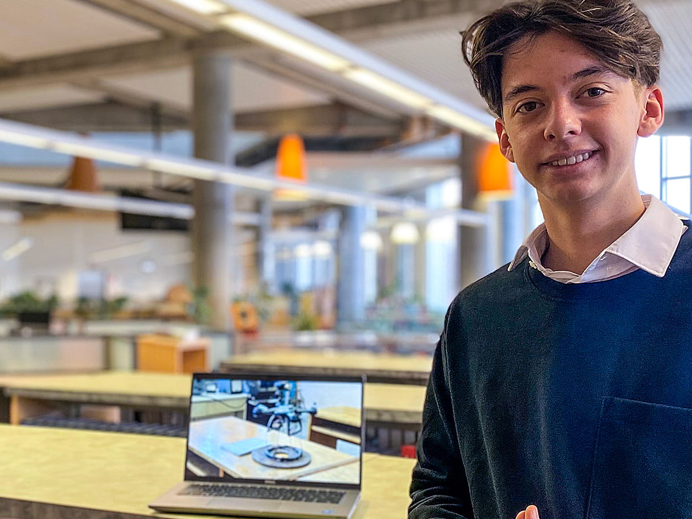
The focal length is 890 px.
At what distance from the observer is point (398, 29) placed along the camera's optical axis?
9434 millimetres

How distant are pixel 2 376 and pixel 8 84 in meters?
6.37

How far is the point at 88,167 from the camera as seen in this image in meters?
11.5

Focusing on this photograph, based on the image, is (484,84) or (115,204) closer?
(484,84)

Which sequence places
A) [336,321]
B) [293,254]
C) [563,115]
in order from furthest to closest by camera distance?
[293,254]
[336,321]
[563,115]

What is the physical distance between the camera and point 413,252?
2064cm

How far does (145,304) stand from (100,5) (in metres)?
10.1

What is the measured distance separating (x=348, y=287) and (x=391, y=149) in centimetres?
453

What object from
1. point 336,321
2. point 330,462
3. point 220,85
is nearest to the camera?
point 330,462

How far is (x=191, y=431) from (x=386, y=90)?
4235 mm

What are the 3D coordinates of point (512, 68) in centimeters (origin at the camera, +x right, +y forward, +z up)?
(22, 123, 26)

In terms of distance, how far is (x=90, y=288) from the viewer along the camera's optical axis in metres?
20.8

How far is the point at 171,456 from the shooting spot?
2.40 metres

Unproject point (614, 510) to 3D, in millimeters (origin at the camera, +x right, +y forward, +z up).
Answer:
(332, 1120, -311)

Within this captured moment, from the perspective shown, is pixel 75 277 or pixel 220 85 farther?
pixel 75 277

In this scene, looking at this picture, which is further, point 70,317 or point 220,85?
point 70,317

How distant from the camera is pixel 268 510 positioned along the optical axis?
1740 millimetres

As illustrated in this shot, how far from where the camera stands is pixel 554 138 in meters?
1.15

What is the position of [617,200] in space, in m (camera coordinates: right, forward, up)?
(0.35, 1.19, 0.08)

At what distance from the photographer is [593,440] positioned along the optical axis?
114cm

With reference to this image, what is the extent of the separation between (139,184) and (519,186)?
8.99m

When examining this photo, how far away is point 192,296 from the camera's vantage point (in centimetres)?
1086

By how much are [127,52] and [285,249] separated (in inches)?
464
